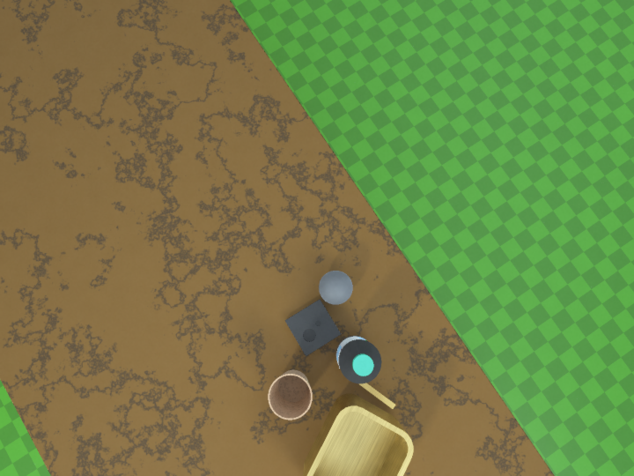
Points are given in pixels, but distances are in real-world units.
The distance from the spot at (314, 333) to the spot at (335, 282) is 10.8 centimeters.
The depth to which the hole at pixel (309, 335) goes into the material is 0.7 centimeters.
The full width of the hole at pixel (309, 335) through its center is 2.3 centimeters.
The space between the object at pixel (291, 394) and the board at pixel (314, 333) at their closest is 2.8 centimeters.
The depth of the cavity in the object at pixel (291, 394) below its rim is 8.8 centimeters.
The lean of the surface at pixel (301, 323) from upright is 90°.
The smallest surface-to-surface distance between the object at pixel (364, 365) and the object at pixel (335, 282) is 5.9 centimeters.
